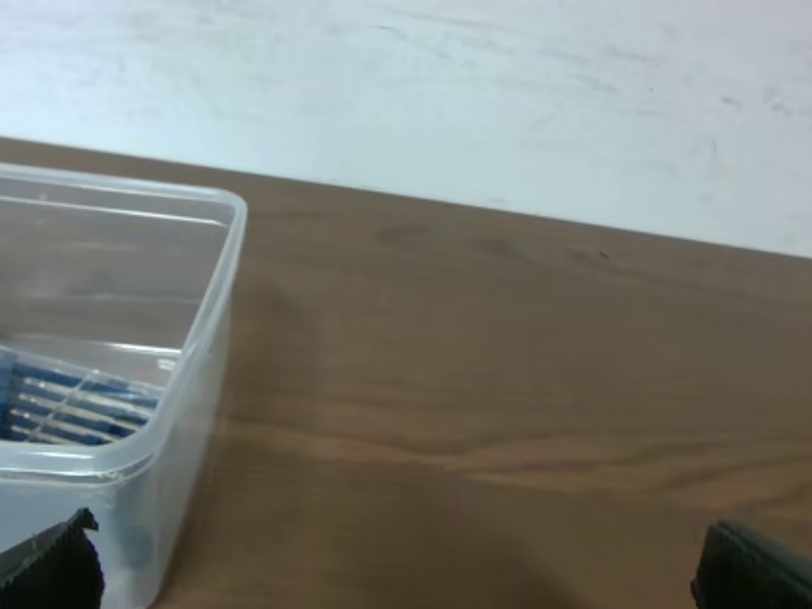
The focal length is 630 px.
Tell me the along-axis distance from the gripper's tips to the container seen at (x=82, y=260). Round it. approximately 9 inches
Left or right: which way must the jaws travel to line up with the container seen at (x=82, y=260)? left
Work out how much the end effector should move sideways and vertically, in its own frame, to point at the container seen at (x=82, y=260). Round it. left 6 inches, down 1 inch
